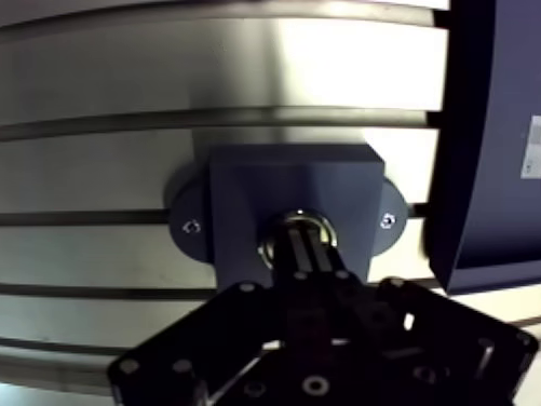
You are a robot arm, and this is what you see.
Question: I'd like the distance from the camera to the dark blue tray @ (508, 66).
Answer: The depth at the dark blue tray @ (508, 66) is 175 mm.

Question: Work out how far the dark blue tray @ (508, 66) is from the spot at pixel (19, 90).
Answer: The real-world distance between the dark blue tray @ (508, 66) and the spot at pixel (19, 90) is approximately 239 mm.

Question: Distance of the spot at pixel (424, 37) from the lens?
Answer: The spot at pixel (424, 37) lies at roughly 173 mm from the camera.

